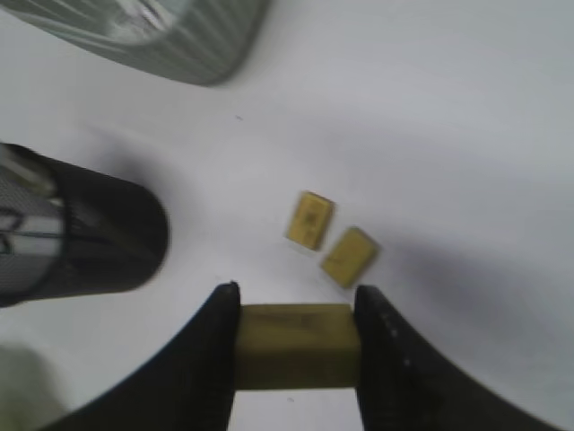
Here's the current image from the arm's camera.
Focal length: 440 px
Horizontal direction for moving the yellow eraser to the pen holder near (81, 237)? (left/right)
left
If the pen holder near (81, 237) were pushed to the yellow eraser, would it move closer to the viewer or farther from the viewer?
closer
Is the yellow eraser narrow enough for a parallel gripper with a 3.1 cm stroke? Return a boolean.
True
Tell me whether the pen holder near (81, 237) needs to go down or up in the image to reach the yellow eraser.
down
